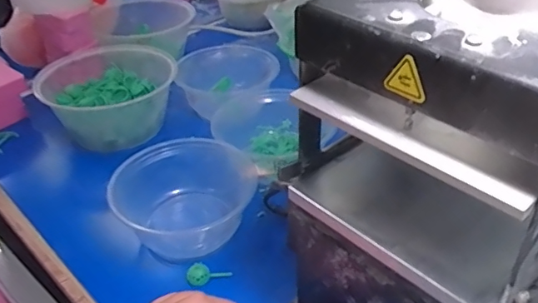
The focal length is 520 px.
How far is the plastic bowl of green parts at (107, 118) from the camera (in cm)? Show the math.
Endpoints: (32, 82), (172, 81)
True size ≈ 17.6 cm
Size in pixels = √((172 − 32)² + (82 − 81)²) = 140 px
Distance from the camera = focal length × true size / size in pixels = 520 × 17.6 / 140 = 65.4 cm
